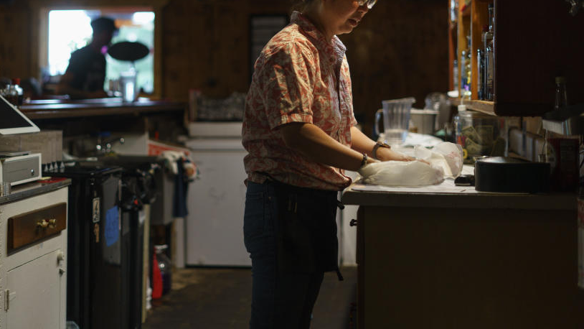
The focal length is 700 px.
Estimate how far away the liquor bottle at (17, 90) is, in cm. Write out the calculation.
Opposite edges: (16, 78), (20, 105)
True size ~ 12.3 cm
Apparent size = sqrt((20 - 16)**2 + (105 - 78)**2) = 27 px
Depth = focal length * true size / apparent size = 700 * 12.3 / 27 = 318.9 cm
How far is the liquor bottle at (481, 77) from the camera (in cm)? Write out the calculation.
Opposite edges: (480, 48), (480, 99)
True size ~ 16.7 cm
Apparent size = 99 - 48 = 51 px
Depth = focal length * true size / apparent size = 700 * 16.7 / 51 = 229.2 cm
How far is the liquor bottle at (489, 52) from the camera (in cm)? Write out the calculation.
Opposite edges: (489, 4), (488, 101)
True size ~ 28.2 cm
Apparent size = sqrt((489 - 488)**2 + (101 - 4)**2) = 97 px
Depth = focal length * true size / apparent size = 700 * 28.2 / 97 = 203.5 cm
